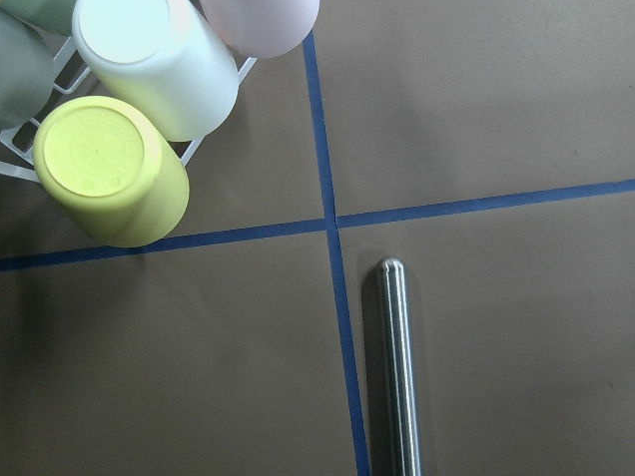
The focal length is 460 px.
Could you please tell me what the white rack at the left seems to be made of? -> Coated metal wire
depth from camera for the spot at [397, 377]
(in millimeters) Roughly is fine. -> 356 mm
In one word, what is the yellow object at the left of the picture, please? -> Cup
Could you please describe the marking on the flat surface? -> Blue lines cross the surface, dividing it into sections.
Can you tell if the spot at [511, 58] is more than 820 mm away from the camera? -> no
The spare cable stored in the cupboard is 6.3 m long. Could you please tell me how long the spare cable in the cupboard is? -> The spare cable in the cupboard is 6.3 m long.
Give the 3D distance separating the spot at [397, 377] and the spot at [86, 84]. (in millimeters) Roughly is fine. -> 338 mm
